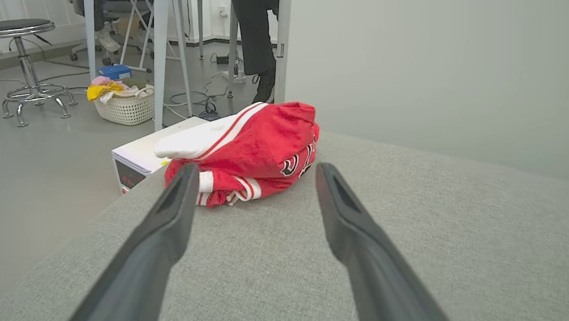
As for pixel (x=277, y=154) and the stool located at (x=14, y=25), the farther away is the stool located at (x=14, y=25).
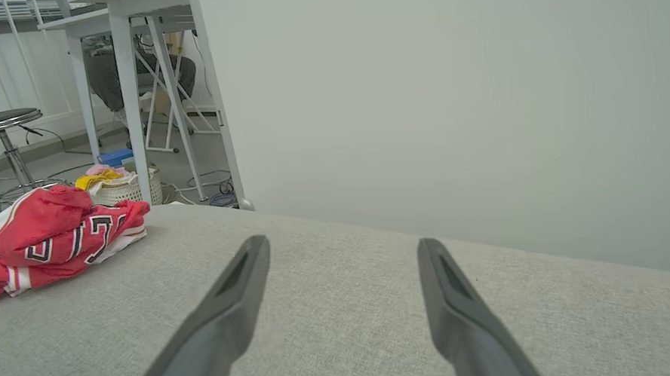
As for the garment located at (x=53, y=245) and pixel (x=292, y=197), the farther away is pixel (x=292, y=197).
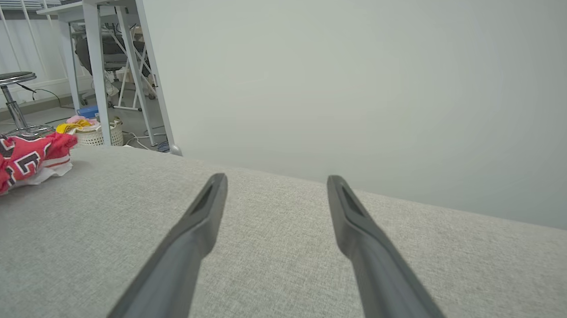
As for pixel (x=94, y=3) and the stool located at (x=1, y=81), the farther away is the stool located at (x=1, y=81).
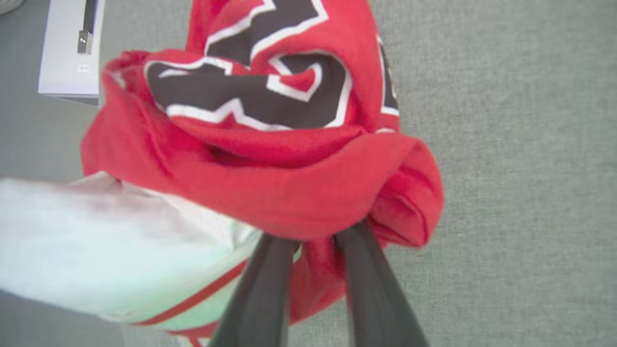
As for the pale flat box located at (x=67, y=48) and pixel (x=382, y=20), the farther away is the pale flat box located at (x=67, y=48).
